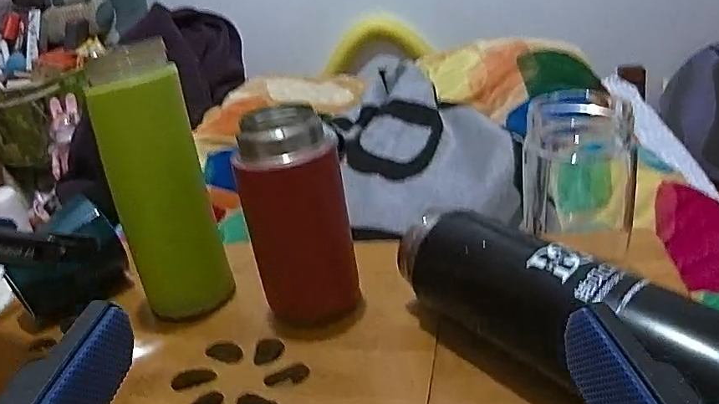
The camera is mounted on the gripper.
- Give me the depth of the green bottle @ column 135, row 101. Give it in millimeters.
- 287 millimeters
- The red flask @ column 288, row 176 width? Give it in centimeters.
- 5.8 centimeters
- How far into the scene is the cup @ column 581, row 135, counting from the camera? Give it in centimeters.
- 25.5 centimeters
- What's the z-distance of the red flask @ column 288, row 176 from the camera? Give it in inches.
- 10.8 inches
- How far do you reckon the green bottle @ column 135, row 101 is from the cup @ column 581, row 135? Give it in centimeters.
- 25.2 centimeters
